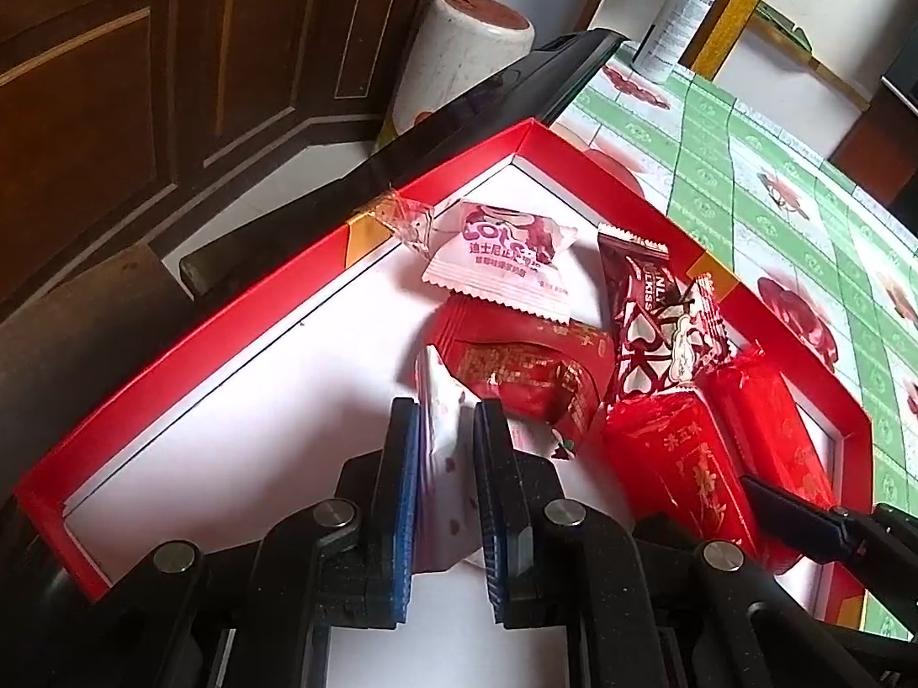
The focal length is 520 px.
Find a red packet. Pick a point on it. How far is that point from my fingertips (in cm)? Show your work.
Where the fingertips would meet: at (442, 427), depth: about 13.1 cm
Red packet: at (549, 371), depth: about 16.1 cm
Forward = object depth - fingertip depth = 16.1 - 13.1 = 3.0 cm
Right of the fingertips: about 3.4 cm
Down from the fingertips: about -1.0 cm
Straight-line distance = sqrt(forward^2 + right^2 + down^2) = sqrt(3.0^2 + 3.4^2 + (-1.0)^2) = 4.6 cm
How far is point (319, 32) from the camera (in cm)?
115.5
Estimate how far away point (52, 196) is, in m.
0.664
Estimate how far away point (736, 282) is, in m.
0.233
